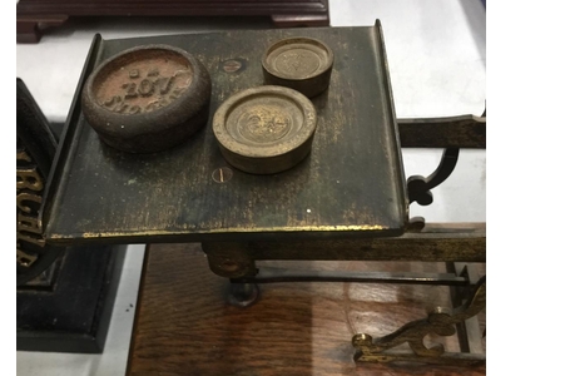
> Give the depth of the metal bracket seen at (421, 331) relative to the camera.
approximately 0.421 metres
